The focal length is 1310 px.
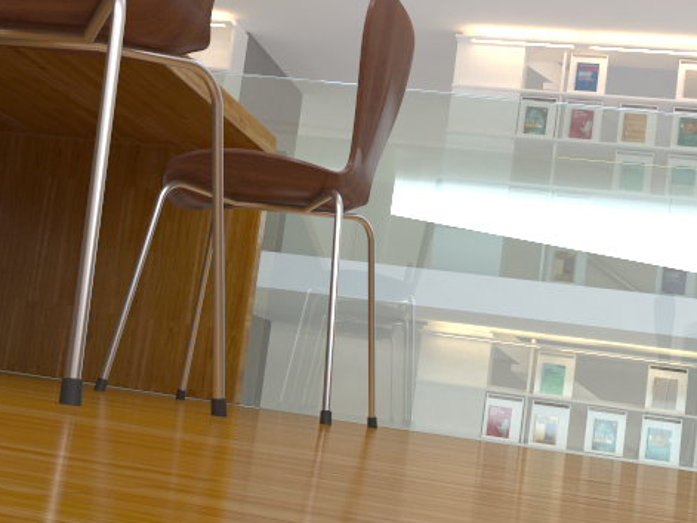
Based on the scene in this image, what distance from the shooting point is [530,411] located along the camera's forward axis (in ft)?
9.54

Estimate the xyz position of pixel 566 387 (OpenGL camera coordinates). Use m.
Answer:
(0.47, -0.27, -2.91)

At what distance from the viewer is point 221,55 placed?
9947mm

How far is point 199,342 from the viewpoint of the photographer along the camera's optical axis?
289cm

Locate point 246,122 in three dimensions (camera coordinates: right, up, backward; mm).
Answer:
(-213, 290, -2720)

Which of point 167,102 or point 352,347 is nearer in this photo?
point 167,102

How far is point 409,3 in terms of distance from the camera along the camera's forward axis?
8823mm

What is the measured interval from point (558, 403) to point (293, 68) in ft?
27.2

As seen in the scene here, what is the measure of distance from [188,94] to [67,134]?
0.67 m

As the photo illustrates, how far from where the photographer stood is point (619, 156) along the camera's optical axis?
2.96 meters

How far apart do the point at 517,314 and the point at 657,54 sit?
6.49 metres

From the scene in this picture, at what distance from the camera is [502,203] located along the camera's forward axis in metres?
2.97

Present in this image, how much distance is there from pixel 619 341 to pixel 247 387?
0.82 m

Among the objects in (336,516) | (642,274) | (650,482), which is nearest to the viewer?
(336,516)

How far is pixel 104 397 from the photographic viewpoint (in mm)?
1499

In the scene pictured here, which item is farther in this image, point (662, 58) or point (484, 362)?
point (662, 58)

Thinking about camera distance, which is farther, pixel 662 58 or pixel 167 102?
pixel 662 58

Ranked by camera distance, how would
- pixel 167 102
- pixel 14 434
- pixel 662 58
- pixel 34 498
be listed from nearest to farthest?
1. pixel 34 498
2. pixel 14 434
3. pixel 167 102
4. pixel 662 58

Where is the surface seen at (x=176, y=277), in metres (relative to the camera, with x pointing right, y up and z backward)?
(-0.39, -0.04, -2.92)

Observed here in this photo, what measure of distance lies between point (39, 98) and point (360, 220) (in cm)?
77

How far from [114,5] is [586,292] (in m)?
1.99

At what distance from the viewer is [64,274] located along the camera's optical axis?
117 inches

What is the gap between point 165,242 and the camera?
294 cm
